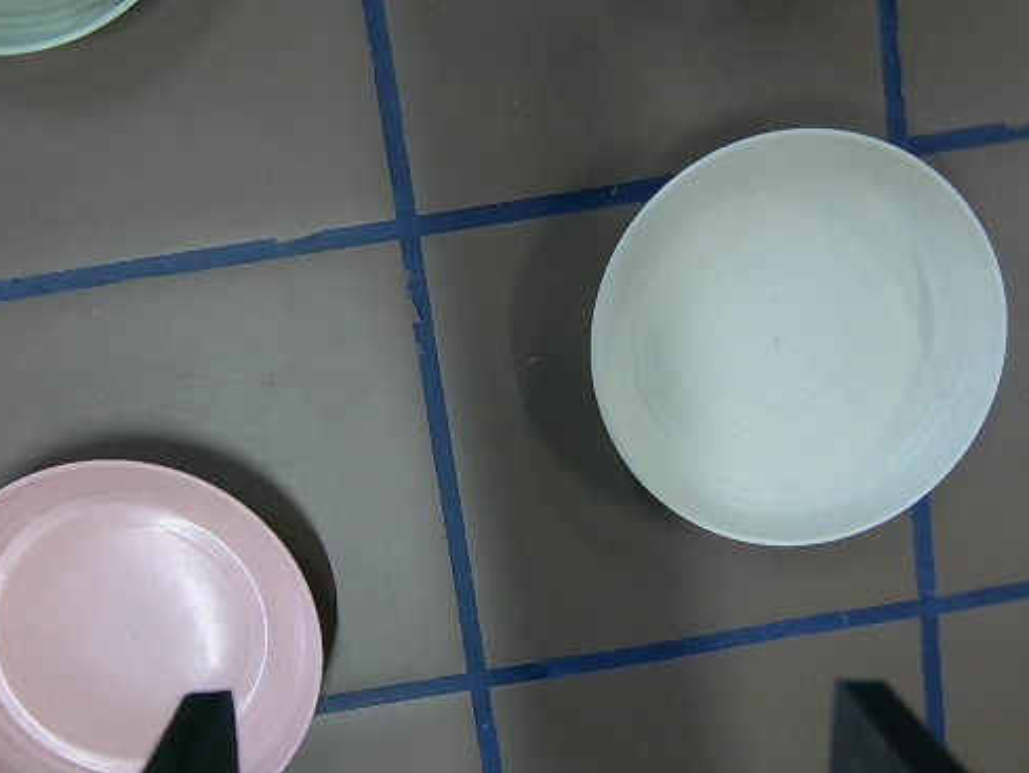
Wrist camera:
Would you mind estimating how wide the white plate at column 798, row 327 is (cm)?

~20.0 centimeters

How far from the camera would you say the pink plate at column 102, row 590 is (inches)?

~19.7 inches

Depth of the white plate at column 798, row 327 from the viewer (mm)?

~487 millimeters

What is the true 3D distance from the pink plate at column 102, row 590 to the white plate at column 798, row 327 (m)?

~0.377 meters

